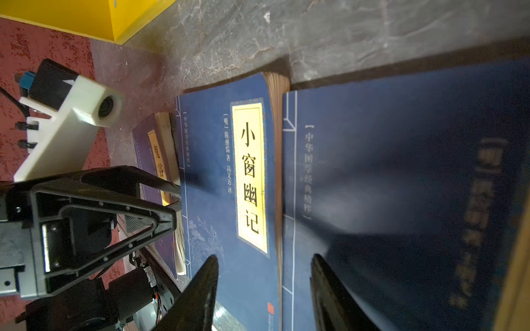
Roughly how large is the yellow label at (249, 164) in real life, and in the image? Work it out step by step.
Actual size ≈ 8.9 cm
Edges: (247, 104), (253, 245)
Apparent size = √((253 - 247)² + (245 - 104)²) = 141 px
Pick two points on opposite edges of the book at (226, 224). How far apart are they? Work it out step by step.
Actual size ≈ 18.9 cm
Edges: (224, 311), (232, 81)
Apparent size = √((232 - 224)² + (311 - 81)²) = 230 px
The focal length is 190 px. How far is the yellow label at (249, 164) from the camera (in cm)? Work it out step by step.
Depth = focal length × actual size / apparent size = 190 × 8.9 / 141 = 12.0 cm
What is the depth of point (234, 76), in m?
0.14
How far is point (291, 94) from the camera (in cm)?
9.7
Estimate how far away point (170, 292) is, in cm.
28.8
